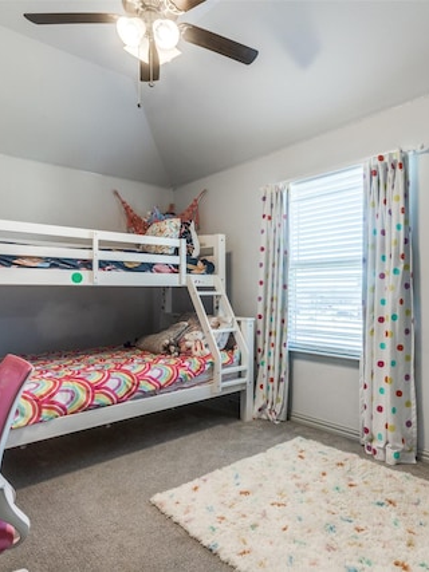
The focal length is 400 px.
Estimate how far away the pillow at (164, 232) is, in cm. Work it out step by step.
Endpoints: (144, 235), (180, 235)
Actual span ~ 29.3 cm
Apparent span = 180 - 144 = 36 px
Distance = focal length * actual span / apparent span = 400 * 29.3 / 36 = 325.6 cm
